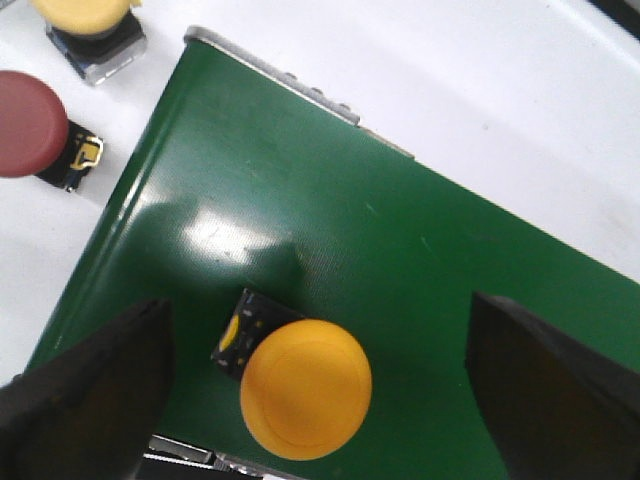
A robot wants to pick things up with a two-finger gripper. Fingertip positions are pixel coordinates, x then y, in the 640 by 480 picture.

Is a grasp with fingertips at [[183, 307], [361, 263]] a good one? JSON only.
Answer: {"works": false, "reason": "slips"}

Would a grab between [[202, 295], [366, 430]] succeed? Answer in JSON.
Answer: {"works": true}

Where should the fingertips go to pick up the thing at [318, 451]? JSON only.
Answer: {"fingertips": [[214, 427], [359, 307]]}

